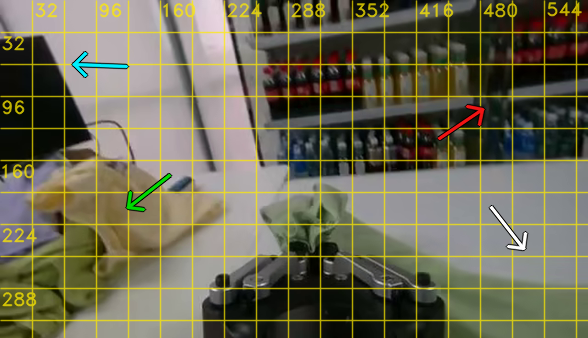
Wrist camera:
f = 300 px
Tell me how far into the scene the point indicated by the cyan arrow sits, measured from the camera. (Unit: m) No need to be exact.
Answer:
2.2 m.
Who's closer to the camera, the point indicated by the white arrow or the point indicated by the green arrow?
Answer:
The point indicated by the white arrow.
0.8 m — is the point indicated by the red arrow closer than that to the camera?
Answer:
No.
